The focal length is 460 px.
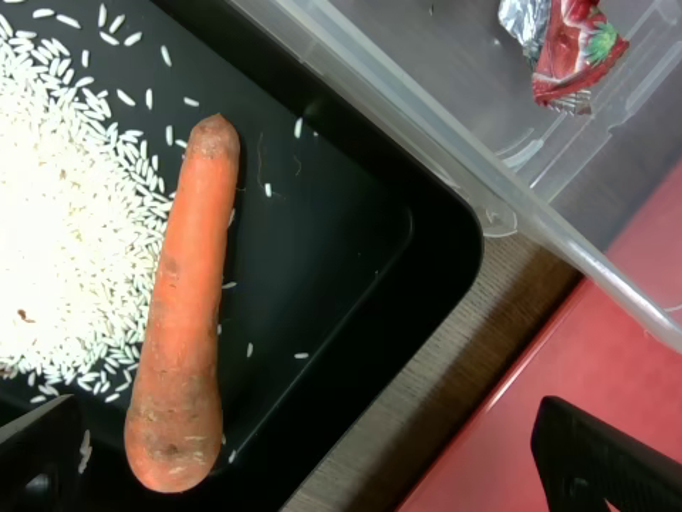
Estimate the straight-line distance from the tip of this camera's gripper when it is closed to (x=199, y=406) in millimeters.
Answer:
92

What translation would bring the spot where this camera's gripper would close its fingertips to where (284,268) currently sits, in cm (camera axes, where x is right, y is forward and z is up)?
(-1.7, 9.8, 2.9)

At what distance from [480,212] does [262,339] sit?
0.363 feet

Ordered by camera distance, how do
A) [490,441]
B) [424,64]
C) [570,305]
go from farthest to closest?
[490,441]
[570,305]
[424,64]

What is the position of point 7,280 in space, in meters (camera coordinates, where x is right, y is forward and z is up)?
(-0.126, 0.166, -0.009)

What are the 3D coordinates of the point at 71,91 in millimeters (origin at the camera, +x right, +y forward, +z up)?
(-93, 152, 56)

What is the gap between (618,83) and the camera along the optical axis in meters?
0.197

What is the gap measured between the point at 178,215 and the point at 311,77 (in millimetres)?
66

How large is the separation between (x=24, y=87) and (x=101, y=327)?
3.65 inches

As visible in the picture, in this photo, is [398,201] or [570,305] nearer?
[398,201]

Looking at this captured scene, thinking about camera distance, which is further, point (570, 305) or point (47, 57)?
point (570, 305)

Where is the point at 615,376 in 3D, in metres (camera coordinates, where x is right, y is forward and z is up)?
(0.150, 0.260, -0.066)

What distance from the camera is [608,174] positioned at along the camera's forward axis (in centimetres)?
21.0

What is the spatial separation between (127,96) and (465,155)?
0.131 meters

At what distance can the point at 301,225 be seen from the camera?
0.618 ft

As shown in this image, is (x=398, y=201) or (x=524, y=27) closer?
(x=524, y=27)

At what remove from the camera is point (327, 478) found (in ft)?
0.797

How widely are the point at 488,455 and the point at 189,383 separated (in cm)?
17.7

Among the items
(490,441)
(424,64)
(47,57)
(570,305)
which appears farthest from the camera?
(490,441)

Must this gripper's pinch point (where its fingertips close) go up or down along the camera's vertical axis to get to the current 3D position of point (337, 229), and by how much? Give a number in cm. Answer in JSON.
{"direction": "up", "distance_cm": 4.5}

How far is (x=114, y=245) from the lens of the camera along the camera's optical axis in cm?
17.2

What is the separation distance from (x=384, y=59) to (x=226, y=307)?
11.7 centimetres

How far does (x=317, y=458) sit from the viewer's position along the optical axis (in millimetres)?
182

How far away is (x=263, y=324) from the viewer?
200 mm

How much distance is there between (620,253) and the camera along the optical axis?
0.743 feet

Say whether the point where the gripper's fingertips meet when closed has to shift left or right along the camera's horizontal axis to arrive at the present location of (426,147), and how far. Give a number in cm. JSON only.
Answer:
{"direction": "right", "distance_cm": 4.1}

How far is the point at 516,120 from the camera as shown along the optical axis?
19.4 cm
